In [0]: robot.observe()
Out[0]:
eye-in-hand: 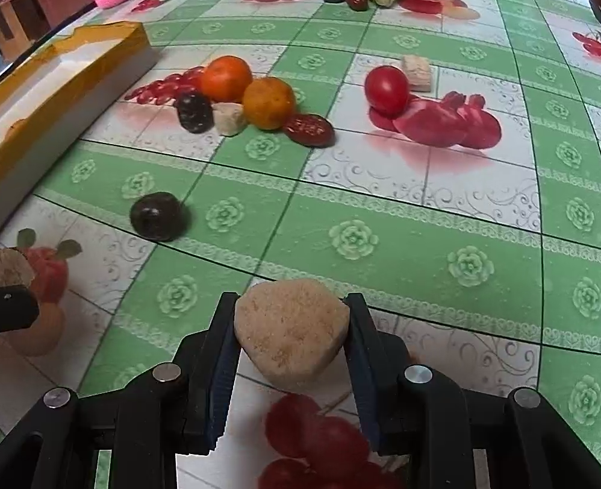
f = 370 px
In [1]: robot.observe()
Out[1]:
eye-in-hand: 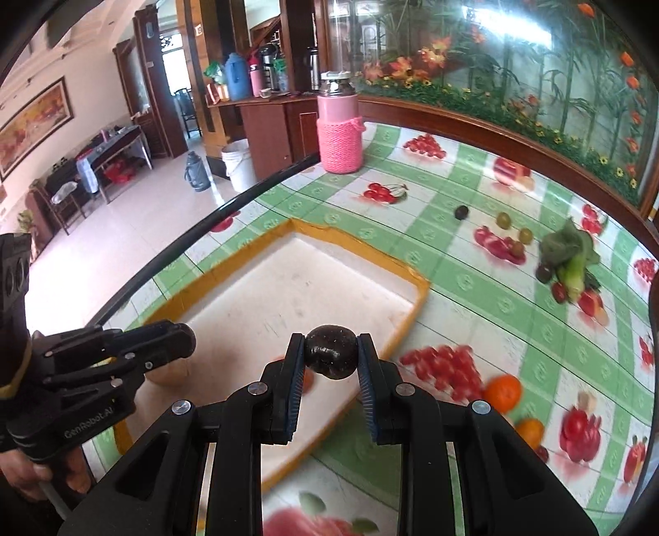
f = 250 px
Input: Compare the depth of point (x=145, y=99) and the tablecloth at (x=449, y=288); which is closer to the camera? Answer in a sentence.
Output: Of point (x=145, y=99) and the tablecloth at (x=449, y=288), nearest the camera position is the tablecloth at (x=449, y=288).
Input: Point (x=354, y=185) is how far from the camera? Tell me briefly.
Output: The z-distance from the camera to point (x=354, y=185) is 0.397 m.
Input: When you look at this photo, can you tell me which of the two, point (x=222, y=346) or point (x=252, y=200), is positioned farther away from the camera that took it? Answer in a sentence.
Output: Checking point (x=222, y=346) against point (x=252, y=200), the farther from the camera turns out to be point (x=252, y=200).
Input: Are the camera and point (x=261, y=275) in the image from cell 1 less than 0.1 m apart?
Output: Nope
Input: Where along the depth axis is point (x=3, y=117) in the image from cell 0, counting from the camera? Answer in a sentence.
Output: Measured from the camera, point (x=3, y=117) in the image from cell 0 is 0.296 m away.
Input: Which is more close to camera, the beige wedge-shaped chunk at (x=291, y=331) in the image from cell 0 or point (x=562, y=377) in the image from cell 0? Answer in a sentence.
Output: Between point (x=562, y=377) in the image from cell 0 and the beige wedge-shaped chunk at (x=291, y=331) in the image from cell 0, the nearer to the camera turns out to be the beige wedge-shaped chunk at (x=291, y=331) in the image from cell 0.
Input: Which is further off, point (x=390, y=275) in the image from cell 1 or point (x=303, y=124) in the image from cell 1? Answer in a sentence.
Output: Looking at point (x=390, y=275) in the image from cell 1 and point (x=303, y=124) in the image from cell 1, the one further back is point (x=303, y=124) in the image from cell 1.
